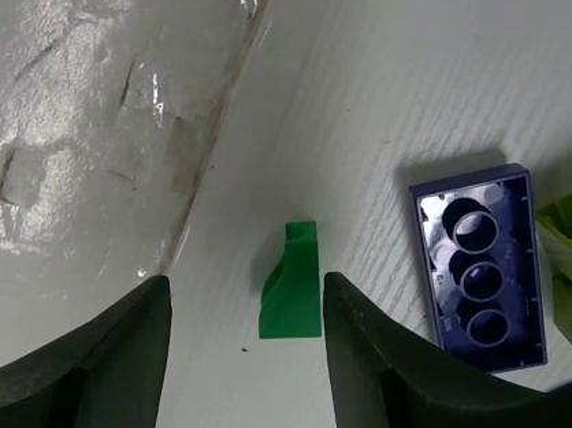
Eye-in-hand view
**Does the surface at <479, 378> or the purple brick at pixel <482, 268> sit farther from the camera?
A) the surface at <479, 378>
B) the purple brick at pixel <482, 268>**
B

**How far from the camera would you say the small green brick at pixel <290, 286> is?
A) 15.8 cm
B) 26.1 cm**
A

**Quick one: depth of the surface at <56, 79>?
A) 14.8 cm
B) 27.7 cm**
A

**How far off is the table at pixel <372, 63> from whoever took this picture?
A) 56.3 cm
B) 29.0 cm
C) 14.9 cm
D) 7.7 cm**
C

**Report the depth value at the surface at <505, 361>.
A) 16.8 cm
B) 36.3 cm
C) 11.5 cm
D) 24.7 cm**
A

**The surface at <208, 261>: how much farther than the surface at <93, 376>?
A) 6.2 cm
B) 8.9 cm**
B

**How long would a straight line from the small green brick at pixel <290, 286> to the table at pixel <372, 63> be?
A) 11.2 cm
B) 31.1 cm
C) 18.6 cm
D) 6.7 cm**
D

**Can you tell how far the surface at <567, 263> is from the camera?
A) 15.1 cm
B) 3.2 cm
C) 6.9 cm**
A

